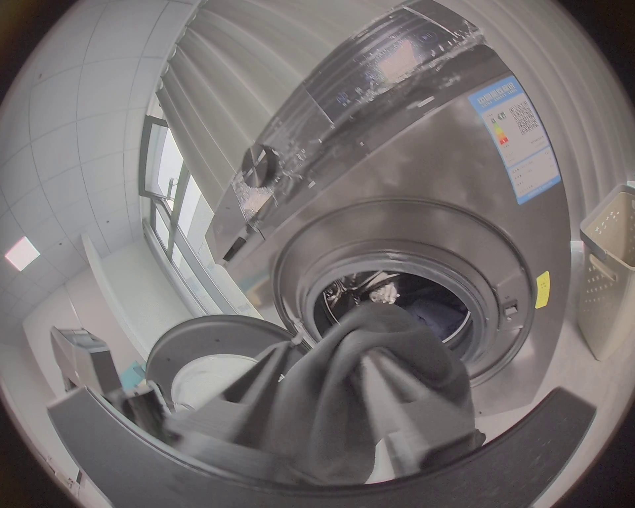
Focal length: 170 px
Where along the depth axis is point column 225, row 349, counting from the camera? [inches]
11.7 inches.
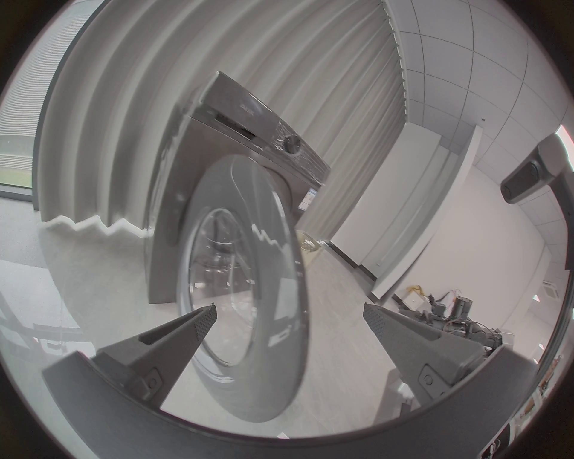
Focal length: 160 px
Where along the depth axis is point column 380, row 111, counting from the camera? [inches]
56.4 inches.
